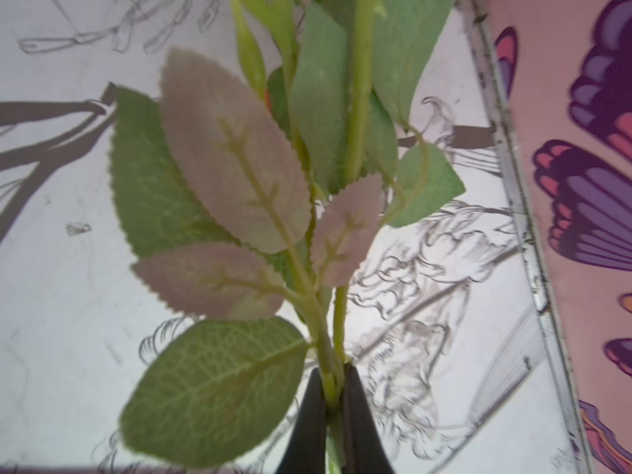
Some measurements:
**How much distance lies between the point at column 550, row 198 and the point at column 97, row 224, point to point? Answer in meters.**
Roughly 0.27 meters.

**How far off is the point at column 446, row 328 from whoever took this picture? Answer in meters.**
Somewhere near 0.15 meters.

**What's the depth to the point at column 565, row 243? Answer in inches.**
7 inches.

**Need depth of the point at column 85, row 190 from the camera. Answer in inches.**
That's 4 inches.

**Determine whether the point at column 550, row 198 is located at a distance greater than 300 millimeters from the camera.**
no

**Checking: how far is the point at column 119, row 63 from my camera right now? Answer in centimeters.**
Around 11 centimeters.

